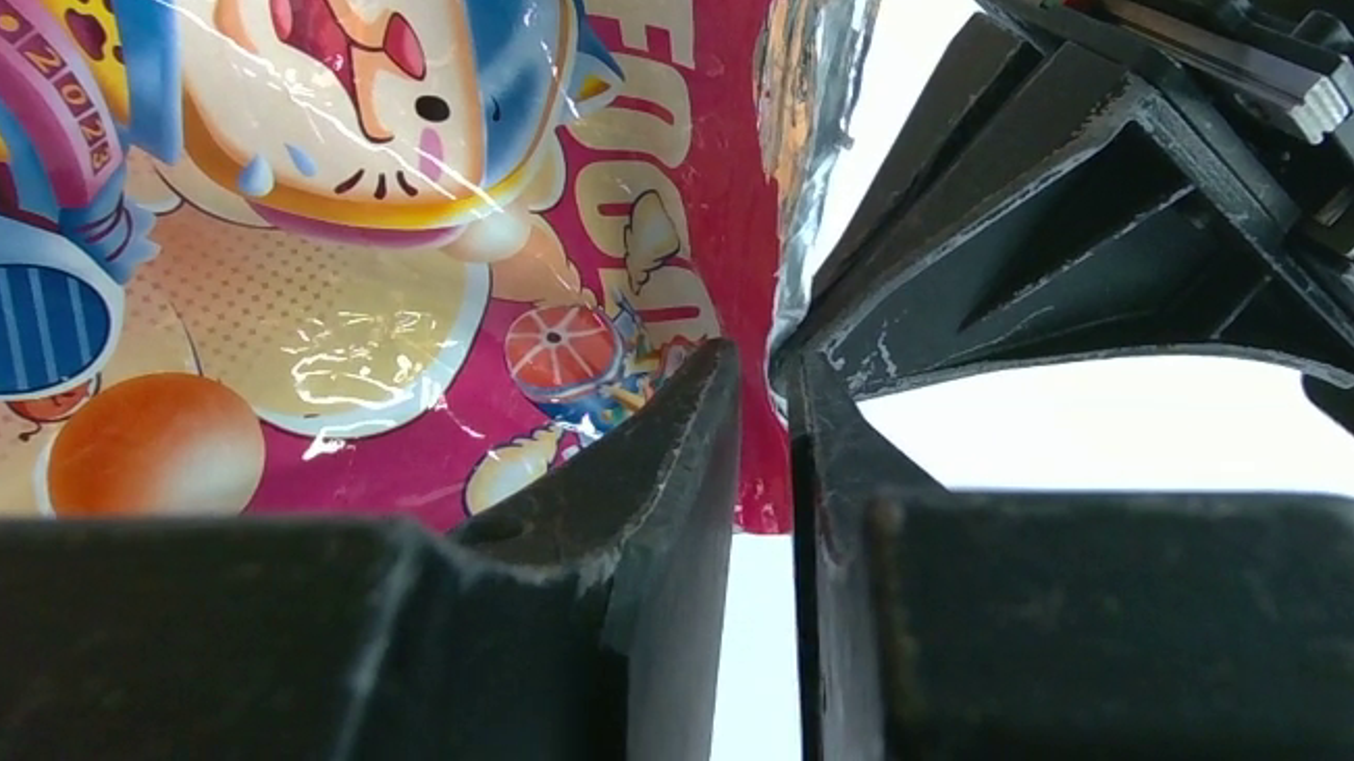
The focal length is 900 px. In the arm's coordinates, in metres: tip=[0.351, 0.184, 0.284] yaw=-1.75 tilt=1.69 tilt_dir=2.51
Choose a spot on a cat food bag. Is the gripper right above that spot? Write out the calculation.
Cat food bag: at (392, 28)
Where the gripper would land: (105, 347)
Offset right in the picture ≈ 0.002 m
Offset up in the picture ≈ -0.054 m, ignoring height (the point only appears above the landing spot because of the viewpoint)
Picture right, in the arm's axes = (cos(yaw), sin(yaw)) = (cos(-1.75), sin(-1.75)) = (-0.178, -0.984)
Picture up, in the arm's axes = (-sin(yaw), cos(yaw)) = (0.984, -0.178)
Move = offset right * picture right + offset up * picture up = 0.002 * (-0.178, -0.984) + (-0.054) * (0.984, -0.178) = (-0.053, 0.008) m
Goal = tip + move = (0.351, 0.184) + (-0.053, 0.008) = (0.298, 0.192) m
Distance to move = sqrt((-0.053)^2 + 0.008^2) = 0.054 m
Lined up (within 0.02 m)? 0.054 >= 0.02, so no
